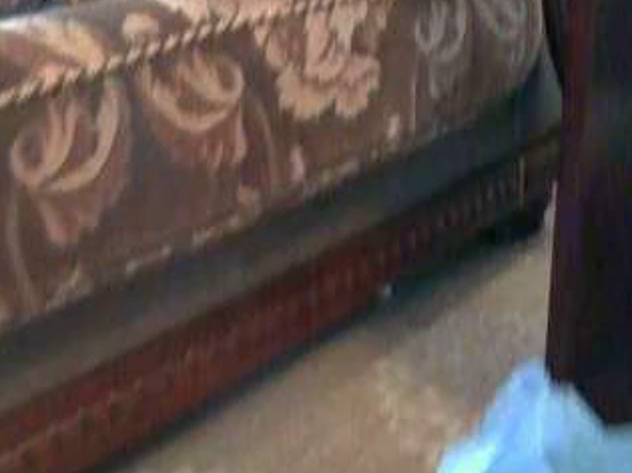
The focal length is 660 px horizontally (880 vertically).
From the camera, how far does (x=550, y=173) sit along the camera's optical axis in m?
1.463

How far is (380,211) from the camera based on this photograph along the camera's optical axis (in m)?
1.103

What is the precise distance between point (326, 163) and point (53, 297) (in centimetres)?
37.9

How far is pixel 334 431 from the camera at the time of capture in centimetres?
94.0

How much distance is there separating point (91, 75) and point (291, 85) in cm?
26.0

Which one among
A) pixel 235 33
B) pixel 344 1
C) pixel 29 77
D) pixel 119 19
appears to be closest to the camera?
pixel 29 77

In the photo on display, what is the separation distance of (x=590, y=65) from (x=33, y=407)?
0.657 meters

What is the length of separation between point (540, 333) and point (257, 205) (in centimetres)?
58.6

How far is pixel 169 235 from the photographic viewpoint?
715 mm

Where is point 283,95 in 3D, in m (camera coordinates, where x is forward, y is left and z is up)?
(0.817, 0.043, 0.128)

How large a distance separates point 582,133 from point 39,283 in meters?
0.572

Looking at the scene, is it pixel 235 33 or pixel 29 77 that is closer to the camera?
pixel 29 77

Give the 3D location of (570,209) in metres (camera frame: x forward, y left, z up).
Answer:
(0.761, -0.270, 0.019)

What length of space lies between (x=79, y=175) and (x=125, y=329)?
0.638 feet

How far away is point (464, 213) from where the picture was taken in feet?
4.118

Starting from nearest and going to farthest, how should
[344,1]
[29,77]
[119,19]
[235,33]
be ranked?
[29,77] < [119,19] < [235,33] < [344,1]

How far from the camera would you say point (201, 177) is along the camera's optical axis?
738 mm

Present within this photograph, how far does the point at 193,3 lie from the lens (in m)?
0.775

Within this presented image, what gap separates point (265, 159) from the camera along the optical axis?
0.796m

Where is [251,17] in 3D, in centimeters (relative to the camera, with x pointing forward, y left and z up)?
(80.1, 8.0, 19.5)

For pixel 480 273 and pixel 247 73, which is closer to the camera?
pixel 247 73

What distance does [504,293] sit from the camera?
1.281 m

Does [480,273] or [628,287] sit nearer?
[628,287]
